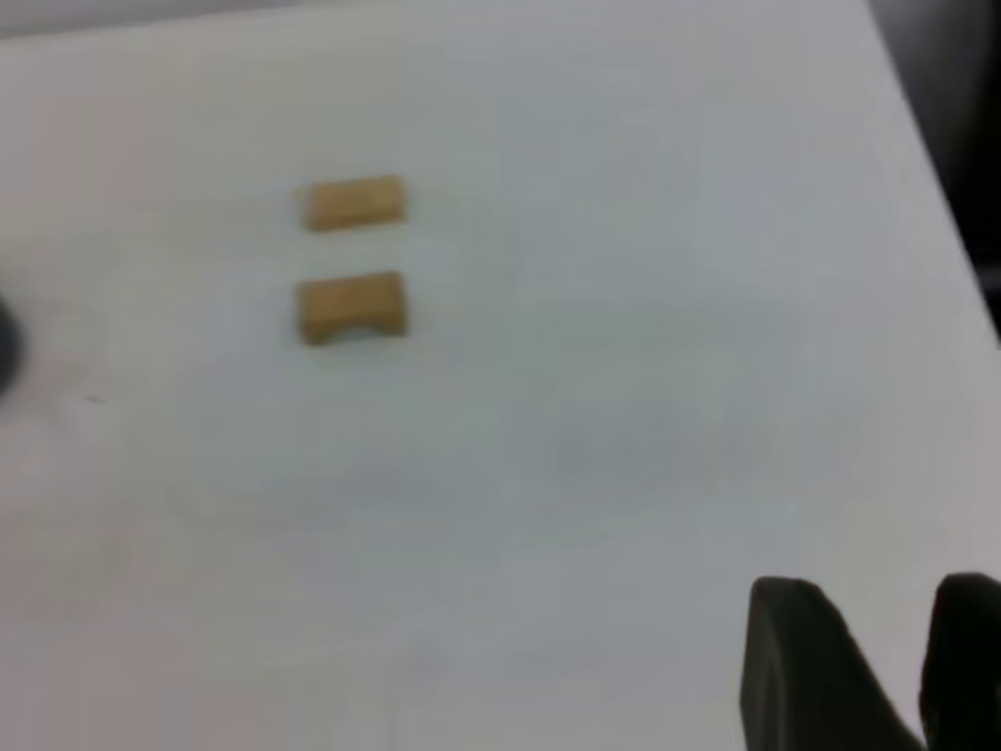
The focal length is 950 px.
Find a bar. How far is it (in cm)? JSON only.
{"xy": [352, 202], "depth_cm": 52.2}
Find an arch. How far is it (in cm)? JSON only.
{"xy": [352, 307], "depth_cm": 47.1}
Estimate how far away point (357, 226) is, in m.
0.518
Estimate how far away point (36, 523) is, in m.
0.443
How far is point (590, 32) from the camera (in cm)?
58.2
